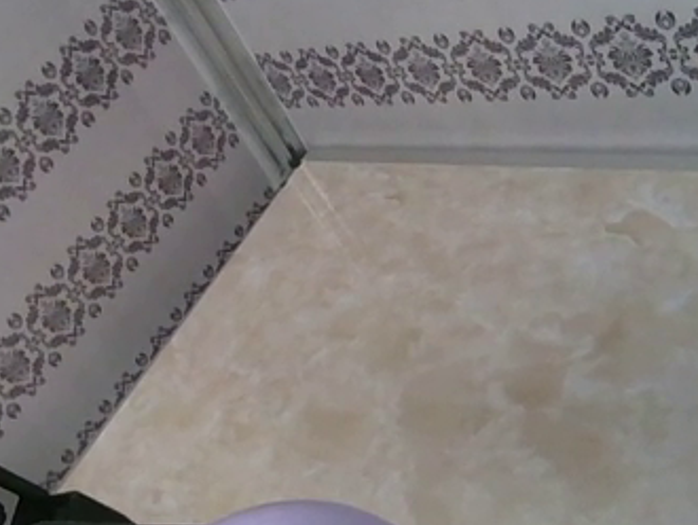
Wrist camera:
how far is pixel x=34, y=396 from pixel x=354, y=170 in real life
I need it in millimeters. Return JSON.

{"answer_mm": 369}

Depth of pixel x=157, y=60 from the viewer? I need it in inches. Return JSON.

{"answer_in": 31.5}

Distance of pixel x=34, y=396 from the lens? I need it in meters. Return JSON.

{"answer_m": 0.734}

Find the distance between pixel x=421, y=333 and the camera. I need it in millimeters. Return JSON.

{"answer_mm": 626}

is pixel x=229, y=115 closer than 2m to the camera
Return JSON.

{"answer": true}

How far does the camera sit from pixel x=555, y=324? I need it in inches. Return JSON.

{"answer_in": 22.8}

